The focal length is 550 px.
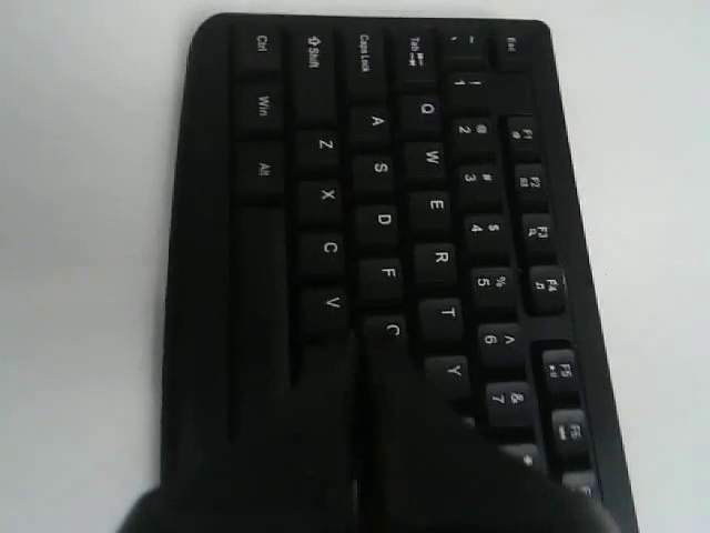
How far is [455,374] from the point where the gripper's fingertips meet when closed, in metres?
0.062

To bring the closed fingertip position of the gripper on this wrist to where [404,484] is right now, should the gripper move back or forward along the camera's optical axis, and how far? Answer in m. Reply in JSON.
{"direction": "back", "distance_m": 0.061}

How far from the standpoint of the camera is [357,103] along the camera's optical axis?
0.197m

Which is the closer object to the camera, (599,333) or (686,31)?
(599,333)

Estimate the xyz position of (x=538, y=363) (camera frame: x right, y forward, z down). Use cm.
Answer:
(6.0, 17.9, 3.9)

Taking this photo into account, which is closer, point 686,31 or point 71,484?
point 71,484

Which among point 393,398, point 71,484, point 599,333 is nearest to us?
point 393,398

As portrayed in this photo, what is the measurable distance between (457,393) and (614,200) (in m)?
0.111

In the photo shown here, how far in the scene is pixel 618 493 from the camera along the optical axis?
0.172 m

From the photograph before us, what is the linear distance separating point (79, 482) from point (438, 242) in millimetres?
135

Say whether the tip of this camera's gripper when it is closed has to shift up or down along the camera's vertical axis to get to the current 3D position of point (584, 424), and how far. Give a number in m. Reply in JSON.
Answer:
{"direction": "down", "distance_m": 0.024}

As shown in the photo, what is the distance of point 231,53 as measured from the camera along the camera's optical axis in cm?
19.9

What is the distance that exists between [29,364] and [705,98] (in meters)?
0.287

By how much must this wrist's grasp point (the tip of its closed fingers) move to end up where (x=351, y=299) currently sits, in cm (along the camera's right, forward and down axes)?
(-0.3, 5.9, -1.6)

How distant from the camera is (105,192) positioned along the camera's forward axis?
0.626 ft

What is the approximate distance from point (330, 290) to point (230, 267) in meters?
0.033

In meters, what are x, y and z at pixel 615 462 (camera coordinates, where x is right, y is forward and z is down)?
(0.083, 0.175, 0.069)

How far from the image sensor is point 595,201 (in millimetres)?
223

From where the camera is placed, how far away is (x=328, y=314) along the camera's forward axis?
0.572 ft

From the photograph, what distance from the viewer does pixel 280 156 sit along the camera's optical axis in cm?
18.7

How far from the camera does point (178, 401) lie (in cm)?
16.8

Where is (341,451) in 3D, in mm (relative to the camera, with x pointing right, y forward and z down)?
(-2, 69, 26)

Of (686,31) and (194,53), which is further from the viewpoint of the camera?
(686,31)

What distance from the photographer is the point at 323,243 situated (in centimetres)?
18.1

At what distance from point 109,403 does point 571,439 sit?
146mm

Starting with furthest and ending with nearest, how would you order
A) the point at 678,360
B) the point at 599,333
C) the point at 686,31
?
the point at 686,31 > the point at 678,360 > the point at 599,333

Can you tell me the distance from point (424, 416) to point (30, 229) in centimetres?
16.0
